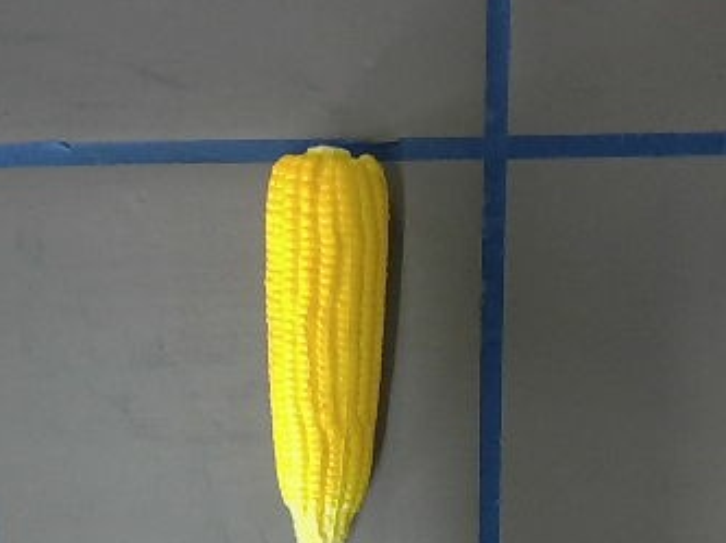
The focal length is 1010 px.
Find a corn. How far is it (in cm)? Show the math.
Location: (325, 203)
Endpoints: (269, 359), (380, 359)
Size in the image = 380 - 269 = 111 px
True size ≈ 4.7 cm
Depth = focal length · true size / size in the image = 1010 · 4.7 / 111 = 42.8 cm
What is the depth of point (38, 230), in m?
0.454
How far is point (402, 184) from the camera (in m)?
0.443
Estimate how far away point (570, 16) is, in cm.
42.6
